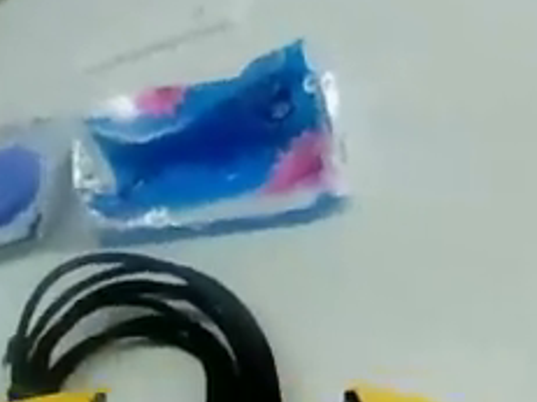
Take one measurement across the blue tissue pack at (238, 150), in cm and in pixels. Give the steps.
Physical size: about 13.2 cm
Edge pixels: (81, 201), (334, 120)
Apparent size = sqrt((334 - 81)^2 + (201 - 120)^2) = 266 px
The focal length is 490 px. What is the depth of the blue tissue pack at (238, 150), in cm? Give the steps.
Depth = focal length * physical size / apparent size = 490 * 13.2 / 266 = 24.3 cm
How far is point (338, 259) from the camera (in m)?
0.177
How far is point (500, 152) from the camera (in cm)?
17.3
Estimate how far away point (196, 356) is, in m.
0.172
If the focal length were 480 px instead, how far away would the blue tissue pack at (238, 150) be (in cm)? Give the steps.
Depth = focal length * physical size / apparent size = 480 * 13.2 / 266 = 23.8 cm
